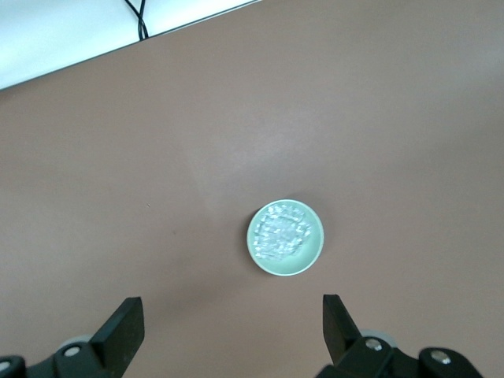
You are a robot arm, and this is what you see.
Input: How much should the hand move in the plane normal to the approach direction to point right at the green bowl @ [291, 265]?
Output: 3.3 inches to the right; 4.8 inches down
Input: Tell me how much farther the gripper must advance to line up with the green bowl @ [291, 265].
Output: 14.9 inches
